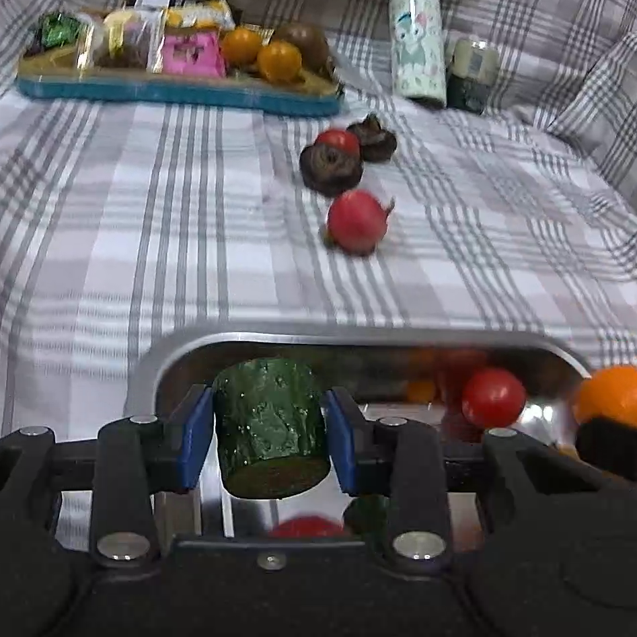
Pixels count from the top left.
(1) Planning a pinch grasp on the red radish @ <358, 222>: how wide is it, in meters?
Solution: 0.037 meters
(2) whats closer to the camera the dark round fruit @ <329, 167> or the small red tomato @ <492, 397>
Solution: The small red tomato
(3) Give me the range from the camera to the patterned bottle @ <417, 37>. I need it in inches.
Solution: 20.6 inches
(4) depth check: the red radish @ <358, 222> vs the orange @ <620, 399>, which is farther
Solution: The red radish
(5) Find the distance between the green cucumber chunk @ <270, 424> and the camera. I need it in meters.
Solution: 0.134 meters
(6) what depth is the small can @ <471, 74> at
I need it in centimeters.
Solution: 54.6 centimeters
